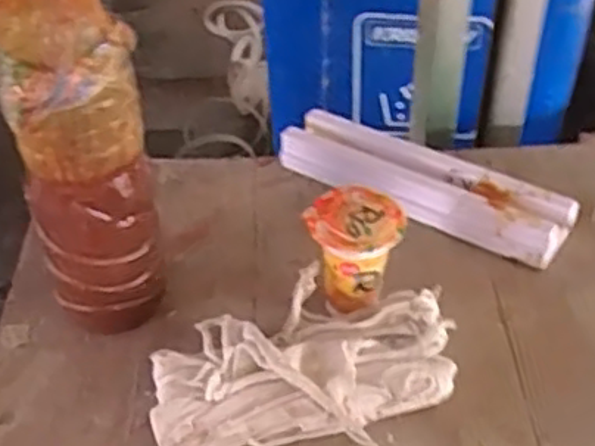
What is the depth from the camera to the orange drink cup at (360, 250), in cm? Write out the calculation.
Edges: (354, 186), (354, 315)
True span parallel to the image plane ≈ 10.0 cm
Span in the image = 315 - 186 = 129 px
Focal length ≈ 850 px
Depth = focal length · true span / span in the image = 850 · 10.0 / 129 = 65.9 cm
